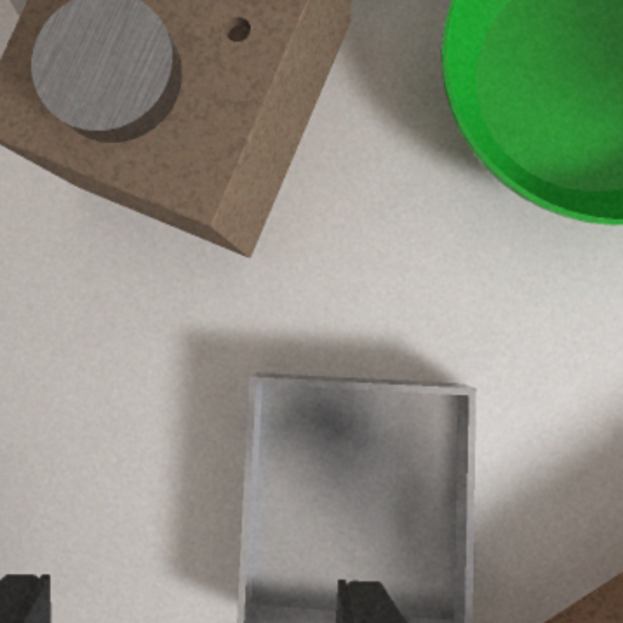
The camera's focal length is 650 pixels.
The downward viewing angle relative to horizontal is 87°.
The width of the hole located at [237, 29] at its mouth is 0.7 centimeters.
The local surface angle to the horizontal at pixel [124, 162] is 0°.
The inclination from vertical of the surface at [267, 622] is 1°.
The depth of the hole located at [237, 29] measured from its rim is 0.5 centimeters.
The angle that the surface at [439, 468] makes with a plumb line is 90°.
